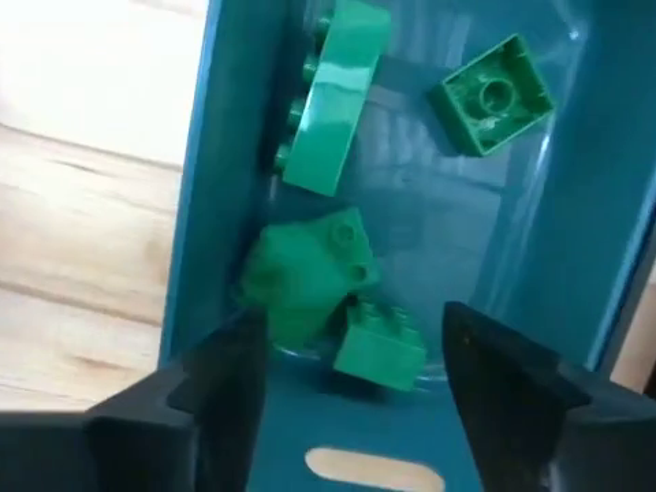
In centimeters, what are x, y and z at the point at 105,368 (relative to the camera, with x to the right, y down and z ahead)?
(-10.5, 5.8, 20.3)

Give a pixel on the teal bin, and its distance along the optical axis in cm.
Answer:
(632, 178), 15.5 cm

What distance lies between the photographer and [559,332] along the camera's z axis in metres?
0.174

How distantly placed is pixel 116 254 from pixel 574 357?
0.626 feet

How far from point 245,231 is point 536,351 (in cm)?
12.2

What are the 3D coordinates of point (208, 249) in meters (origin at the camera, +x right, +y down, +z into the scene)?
(-0.035, 0.001, 0.130)

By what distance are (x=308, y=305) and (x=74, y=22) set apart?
149 mm

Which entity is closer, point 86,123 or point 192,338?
point 192,338

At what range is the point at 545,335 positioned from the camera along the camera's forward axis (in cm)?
18.1

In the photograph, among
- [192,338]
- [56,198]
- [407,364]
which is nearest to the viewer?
[192,338]

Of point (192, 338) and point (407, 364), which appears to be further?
point (407, 364)

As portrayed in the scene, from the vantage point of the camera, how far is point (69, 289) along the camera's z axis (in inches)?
7.69

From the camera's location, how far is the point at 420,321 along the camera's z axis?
0.204m

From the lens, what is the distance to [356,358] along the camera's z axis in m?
0.166

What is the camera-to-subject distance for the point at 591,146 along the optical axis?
173 mm

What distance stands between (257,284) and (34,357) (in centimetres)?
12.4

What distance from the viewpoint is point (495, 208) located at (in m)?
0.196

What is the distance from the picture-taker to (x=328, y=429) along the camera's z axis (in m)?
0.182
